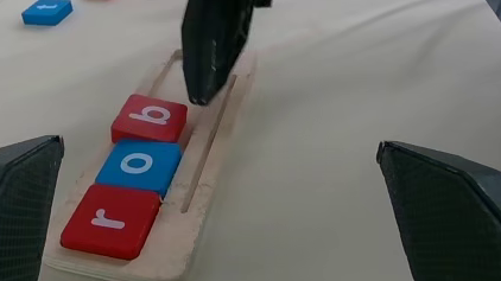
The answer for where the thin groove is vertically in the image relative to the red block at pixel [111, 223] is up.
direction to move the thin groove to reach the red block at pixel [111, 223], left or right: left
